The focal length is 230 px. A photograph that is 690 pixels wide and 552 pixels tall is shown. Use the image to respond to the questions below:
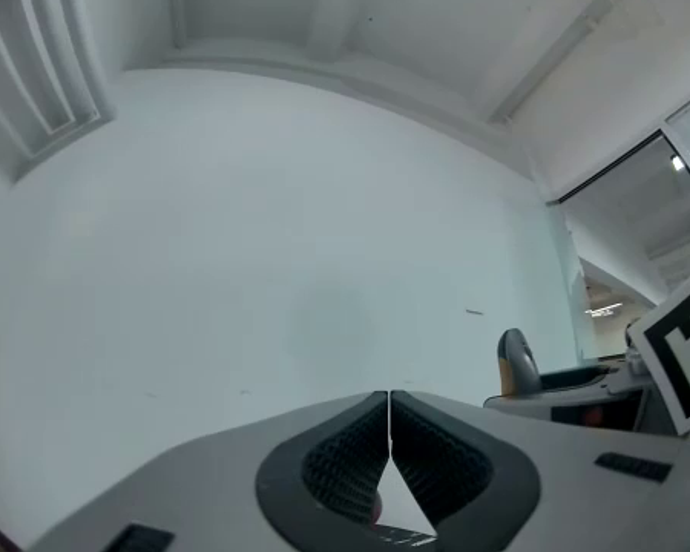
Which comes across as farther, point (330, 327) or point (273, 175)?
point (273, 175)

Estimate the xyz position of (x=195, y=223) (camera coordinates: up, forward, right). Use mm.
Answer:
(173, 715, -495)

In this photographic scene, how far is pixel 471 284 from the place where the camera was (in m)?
0.868

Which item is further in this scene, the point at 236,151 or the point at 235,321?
the point at 236,151

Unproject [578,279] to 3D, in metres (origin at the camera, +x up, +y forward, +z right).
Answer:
(-0.015, 1.073, 1.544)

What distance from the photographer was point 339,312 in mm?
720

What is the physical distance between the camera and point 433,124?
5.056 ft

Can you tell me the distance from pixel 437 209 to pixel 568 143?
5.250ft

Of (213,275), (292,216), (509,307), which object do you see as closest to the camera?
(213,275)

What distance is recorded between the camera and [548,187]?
54.93 inches

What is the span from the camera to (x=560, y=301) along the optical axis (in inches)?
39.08

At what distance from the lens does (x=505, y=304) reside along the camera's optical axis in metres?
0.877

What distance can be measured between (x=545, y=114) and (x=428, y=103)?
1175 mm

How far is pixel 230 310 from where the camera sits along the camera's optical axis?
657 millimetres

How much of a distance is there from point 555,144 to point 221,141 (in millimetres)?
2377

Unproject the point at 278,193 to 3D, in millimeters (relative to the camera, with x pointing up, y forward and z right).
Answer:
(292, 812, -243)

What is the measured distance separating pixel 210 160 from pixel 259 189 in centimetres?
24.8

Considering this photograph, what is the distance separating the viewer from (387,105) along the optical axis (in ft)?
4.883

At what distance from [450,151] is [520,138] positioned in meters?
1.364

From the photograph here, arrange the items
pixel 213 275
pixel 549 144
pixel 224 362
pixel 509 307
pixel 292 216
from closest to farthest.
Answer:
pixel 224 362 → pixel 213 275 → pixel 292 216 → pixel 509 307 → pixel 549 144

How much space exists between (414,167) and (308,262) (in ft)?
2.311

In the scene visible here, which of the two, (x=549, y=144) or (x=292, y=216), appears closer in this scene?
(x=292, y=216)

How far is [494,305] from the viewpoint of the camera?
0.860 meters
